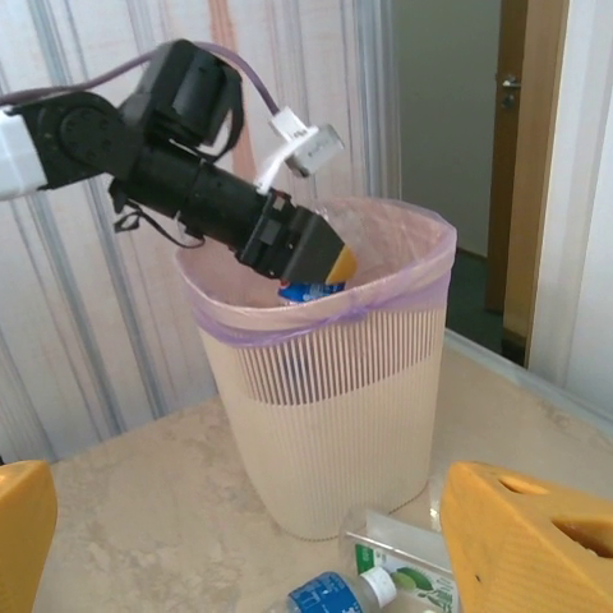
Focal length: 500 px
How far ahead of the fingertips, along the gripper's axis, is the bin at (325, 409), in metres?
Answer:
0.292 m
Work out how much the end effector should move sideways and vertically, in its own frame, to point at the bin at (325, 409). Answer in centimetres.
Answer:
Right by 6.8 cm, then down by 21.5 cm
